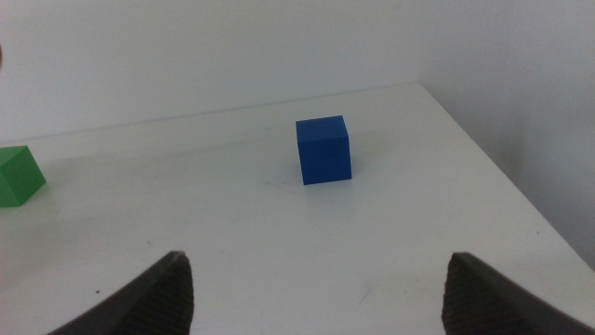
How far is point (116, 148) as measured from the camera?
1.854 ft

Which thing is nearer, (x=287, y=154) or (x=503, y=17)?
(x=287, y=154)

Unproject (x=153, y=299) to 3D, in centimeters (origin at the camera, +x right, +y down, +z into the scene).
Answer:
(-3.1, 2.8, 9.0)

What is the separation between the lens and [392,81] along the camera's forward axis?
634mm

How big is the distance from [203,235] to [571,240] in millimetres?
455

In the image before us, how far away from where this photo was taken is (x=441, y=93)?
2.128 ft

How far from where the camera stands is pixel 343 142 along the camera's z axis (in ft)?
1.346

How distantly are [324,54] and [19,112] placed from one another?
46.0 centimetres

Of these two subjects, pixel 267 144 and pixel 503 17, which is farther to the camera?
pixel 503 17

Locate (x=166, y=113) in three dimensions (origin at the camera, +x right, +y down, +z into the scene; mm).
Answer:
(-199, -81, 640)

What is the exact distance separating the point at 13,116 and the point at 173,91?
24.5cm

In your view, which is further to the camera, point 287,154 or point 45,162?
point 45,162

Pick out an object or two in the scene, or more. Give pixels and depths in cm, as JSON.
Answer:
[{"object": "blue cube", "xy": [323, 150], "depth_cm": 41.4}, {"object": "green cube", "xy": [19, 177], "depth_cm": 47.0}]

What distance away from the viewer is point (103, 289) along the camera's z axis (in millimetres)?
343

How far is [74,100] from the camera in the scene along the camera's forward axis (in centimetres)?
62.5

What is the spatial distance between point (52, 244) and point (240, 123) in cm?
28.0

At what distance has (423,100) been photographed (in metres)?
0.588

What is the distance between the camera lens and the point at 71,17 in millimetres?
566
